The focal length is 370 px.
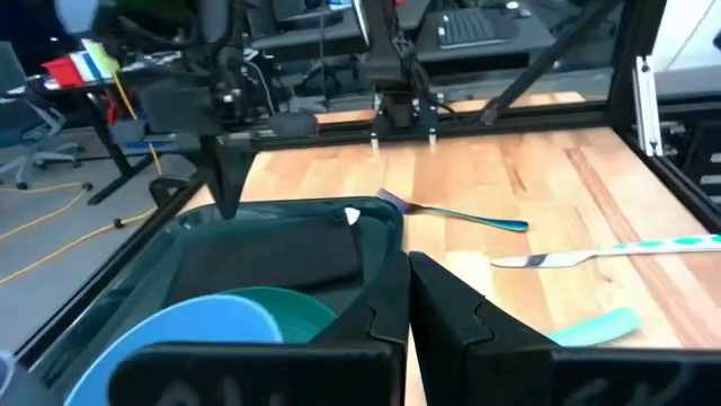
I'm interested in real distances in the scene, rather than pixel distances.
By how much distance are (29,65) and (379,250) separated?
544.8cm

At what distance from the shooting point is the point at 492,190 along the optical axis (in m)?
0.53

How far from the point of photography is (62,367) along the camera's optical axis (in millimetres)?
371

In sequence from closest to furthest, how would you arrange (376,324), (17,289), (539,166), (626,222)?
(376,324) → (626,222) → (539,166) → (17,289)

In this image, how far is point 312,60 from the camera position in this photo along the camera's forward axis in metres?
1.06

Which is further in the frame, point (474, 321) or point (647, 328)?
point (647, 328)

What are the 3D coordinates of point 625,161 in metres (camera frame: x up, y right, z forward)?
(0.067, 0.390, 0.539)

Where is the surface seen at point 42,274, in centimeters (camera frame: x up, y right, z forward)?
(-43.1, -205.7, 230.7)

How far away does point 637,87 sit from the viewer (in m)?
0.57

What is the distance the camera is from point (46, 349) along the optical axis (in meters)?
0.38

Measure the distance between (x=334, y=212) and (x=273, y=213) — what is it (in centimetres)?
9.6

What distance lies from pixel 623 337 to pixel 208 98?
41.3cm

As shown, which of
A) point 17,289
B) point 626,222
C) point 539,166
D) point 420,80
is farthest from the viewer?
point 17,289

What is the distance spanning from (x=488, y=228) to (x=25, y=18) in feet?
18.77

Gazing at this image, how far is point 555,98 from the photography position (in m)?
0.74

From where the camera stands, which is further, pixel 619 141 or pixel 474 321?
pixel 619 141

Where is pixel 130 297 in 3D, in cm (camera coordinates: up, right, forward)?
(-11.2, -29.2, 45.2)

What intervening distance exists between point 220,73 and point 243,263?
0.25 m

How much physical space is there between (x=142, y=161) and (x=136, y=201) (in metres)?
0.69

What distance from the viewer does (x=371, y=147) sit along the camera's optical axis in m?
0.71

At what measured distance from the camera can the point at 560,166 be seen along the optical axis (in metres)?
0.56

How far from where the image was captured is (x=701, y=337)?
0.31 meters

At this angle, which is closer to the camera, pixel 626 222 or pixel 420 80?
pixel 626 222
